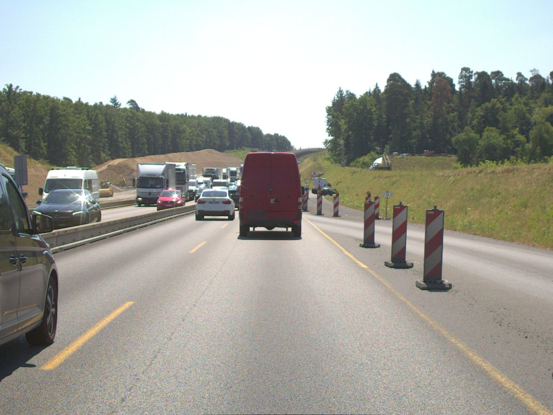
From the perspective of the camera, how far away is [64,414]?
793 cm

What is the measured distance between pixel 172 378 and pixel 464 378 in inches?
92.1

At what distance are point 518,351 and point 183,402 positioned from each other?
4.00 metres

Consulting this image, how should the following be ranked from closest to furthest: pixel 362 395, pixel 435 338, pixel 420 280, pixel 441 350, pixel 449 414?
1. pixel 449 414
2. pixel 362 395
3. pixel 441 350
4. pixel 435 338
5. pixel 420 280

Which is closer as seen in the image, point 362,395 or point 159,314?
point 362,395

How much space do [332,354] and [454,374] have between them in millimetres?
1509

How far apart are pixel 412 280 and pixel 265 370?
390 inches

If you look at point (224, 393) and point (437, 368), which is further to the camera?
point (437, 368)

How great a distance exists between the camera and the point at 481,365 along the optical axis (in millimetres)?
10198

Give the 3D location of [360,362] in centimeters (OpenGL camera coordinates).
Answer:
(73, -134, -1032)

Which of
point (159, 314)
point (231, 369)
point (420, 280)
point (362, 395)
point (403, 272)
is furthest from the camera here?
point (403, 272)

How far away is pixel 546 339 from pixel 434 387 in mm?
3323

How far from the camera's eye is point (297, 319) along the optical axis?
13.7 m

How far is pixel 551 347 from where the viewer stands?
11.3 metres

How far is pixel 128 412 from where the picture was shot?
8004 millimetres

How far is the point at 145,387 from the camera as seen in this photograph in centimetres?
895

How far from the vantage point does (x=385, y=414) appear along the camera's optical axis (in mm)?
7881

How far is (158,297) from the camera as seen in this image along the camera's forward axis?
16213 mm

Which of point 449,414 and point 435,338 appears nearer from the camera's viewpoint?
point 449,414

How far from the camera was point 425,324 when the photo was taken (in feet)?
43.2

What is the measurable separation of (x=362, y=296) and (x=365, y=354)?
225 inches

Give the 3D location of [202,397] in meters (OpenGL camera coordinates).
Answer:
(-0.54, -1.36, -8.54)

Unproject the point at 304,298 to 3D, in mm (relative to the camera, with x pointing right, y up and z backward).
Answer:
(383, -1248, -16356)
